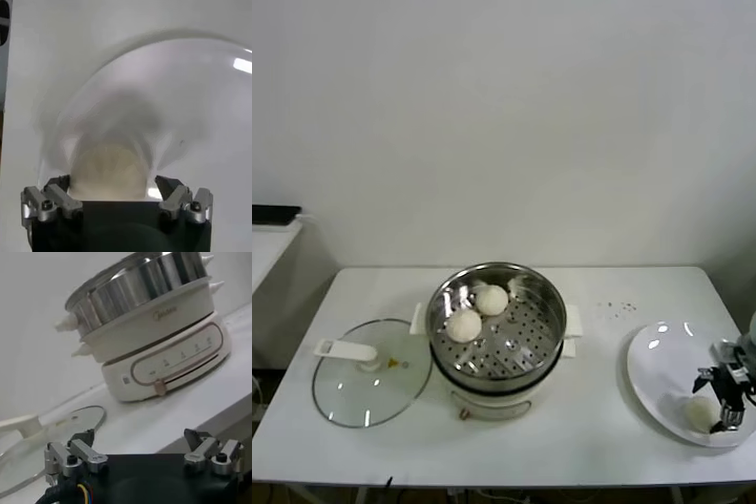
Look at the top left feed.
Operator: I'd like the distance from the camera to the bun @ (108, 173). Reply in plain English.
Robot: Estimated at 23.2 cm.
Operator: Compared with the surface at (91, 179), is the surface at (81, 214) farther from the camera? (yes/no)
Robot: no
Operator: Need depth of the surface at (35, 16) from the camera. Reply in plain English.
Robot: That's 25.0 cm.
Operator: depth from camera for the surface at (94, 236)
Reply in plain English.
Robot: Around 13.1 cm.
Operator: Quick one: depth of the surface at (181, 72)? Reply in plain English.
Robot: 24.3 cm, roughly.
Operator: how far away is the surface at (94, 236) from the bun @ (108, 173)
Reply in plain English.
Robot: Best guess: 10.3 cm.
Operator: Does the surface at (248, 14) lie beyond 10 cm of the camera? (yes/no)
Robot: yes
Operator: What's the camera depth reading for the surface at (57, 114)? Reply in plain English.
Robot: Roughly 24.5 cm.
